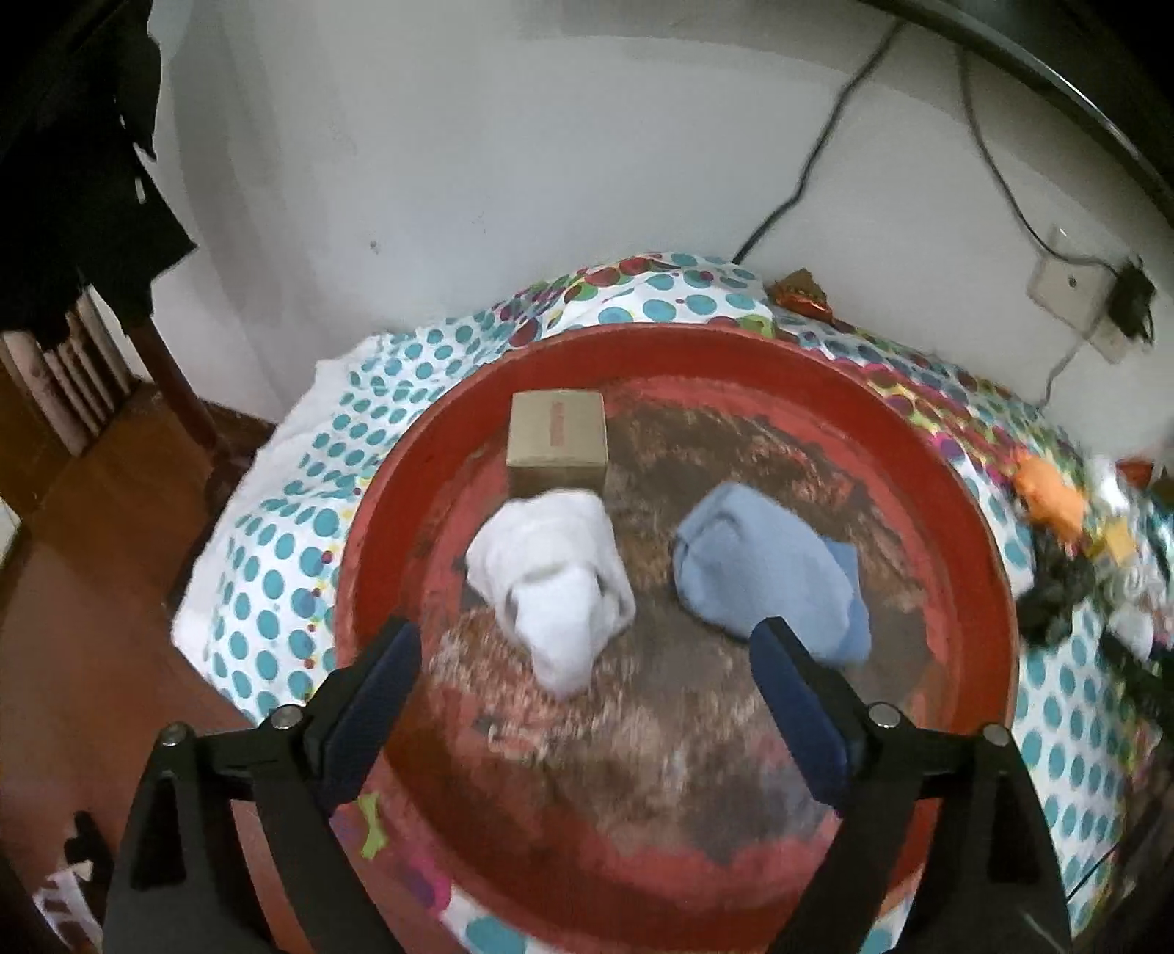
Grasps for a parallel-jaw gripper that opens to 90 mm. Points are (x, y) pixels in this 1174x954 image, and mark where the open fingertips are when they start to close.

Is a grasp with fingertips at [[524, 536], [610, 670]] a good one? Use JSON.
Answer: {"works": false, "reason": "finger_hits_object"}

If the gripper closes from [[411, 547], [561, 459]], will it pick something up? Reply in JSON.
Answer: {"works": false, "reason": "misses"}

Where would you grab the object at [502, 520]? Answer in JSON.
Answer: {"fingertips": [[447, 590], [654, 579]]}

